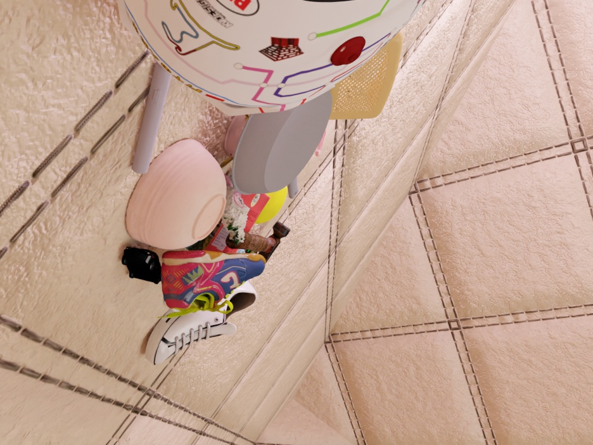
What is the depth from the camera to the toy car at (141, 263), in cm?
77.9
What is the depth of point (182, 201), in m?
0.711
